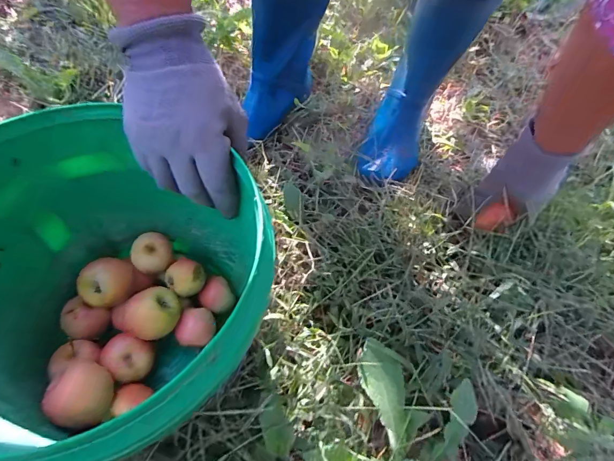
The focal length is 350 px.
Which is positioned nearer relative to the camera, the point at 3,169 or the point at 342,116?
the point at 3,169

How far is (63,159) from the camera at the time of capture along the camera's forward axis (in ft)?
1.00

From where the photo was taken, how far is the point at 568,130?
364 mm

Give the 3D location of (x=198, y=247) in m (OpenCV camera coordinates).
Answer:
(-0.140, 0.022, 0.438)

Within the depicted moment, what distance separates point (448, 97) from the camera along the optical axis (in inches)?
27.65

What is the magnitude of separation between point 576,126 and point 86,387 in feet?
1.75

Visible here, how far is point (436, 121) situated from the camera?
68.1 cm

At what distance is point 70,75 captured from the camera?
0.57 metres

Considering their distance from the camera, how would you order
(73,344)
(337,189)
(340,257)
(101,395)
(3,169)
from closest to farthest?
(3,169), (101,395), (73,344), (340,257), (337,189)

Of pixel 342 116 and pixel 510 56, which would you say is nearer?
pixel 342 116

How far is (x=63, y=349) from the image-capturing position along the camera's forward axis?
36.2cm

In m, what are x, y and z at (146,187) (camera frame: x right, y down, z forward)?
(-0.175, -0.047, 0.364)

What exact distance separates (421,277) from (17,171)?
1.548 feet

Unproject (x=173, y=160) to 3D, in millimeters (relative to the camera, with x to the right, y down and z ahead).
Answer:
(-105, -55, 266)

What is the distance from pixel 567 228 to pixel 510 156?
152 mm

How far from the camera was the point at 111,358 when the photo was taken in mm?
362

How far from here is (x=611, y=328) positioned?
0.44 m

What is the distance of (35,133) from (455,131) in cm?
63.9

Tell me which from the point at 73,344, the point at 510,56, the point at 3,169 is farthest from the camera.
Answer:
the point at 510,56

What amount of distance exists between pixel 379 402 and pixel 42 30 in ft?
2.87

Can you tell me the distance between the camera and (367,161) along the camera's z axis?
59.0 cm

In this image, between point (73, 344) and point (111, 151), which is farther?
point (73, 344)
